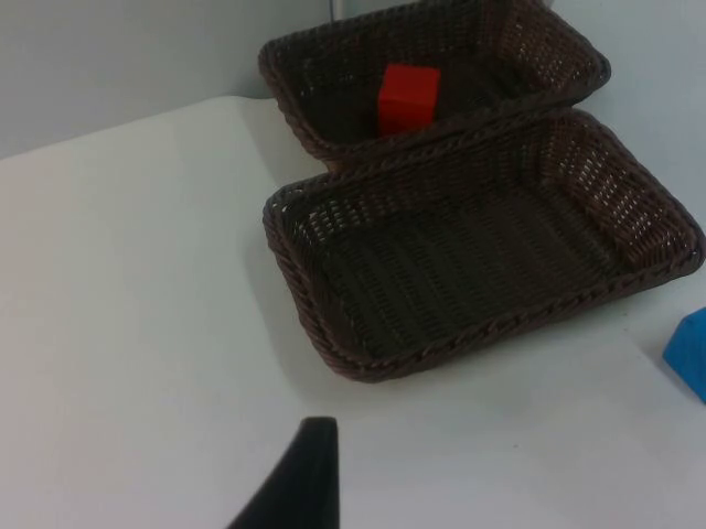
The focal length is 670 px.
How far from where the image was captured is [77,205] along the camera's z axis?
62.1cm

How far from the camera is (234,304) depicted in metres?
0.542

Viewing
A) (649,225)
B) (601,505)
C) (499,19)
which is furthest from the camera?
(499,19)

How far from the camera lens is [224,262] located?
57.1cm

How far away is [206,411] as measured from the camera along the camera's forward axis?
0.483 m

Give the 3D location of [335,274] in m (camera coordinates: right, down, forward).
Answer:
(-0.017, -0.002, 0.541)

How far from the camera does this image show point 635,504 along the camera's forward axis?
43.2cm

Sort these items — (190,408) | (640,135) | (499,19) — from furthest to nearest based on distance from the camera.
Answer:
(499,19) → (640,135) → (190,408)

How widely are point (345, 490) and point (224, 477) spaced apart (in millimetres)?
81

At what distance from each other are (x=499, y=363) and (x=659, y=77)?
1.327 ft

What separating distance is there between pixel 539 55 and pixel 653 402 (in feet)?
1.208

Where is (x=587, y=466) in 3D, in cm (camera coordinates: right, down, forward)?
(15.1, 12.5, 44.8)

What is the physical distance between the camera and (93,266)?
1.881 ft

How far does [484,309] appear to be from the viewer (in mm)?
516

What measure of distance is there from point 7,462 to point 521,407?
35.5 centimetres

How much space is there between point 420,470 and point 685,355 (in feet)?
0.660

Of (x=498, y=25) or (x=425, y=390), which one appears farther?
(x=498, y=25)

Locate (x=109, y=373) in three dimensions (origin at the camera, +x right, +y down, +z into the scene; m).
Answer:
(-0.184, 0.072, 0.506)

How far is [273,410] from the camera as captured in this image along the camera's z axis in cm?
48.2

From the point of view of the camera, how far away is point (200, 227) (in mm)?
599

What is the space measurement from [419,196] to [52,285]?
1.026ft

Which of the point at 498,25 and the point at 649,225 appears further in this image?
the point at 498,25
